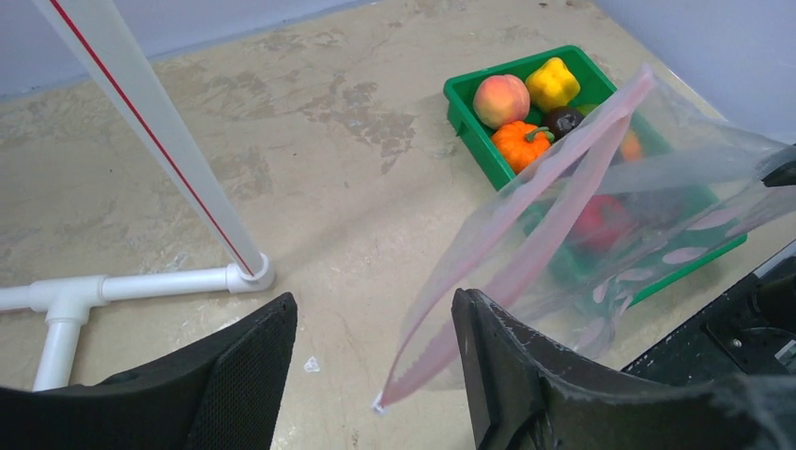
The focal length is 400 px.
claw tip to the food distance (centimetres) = 44.2
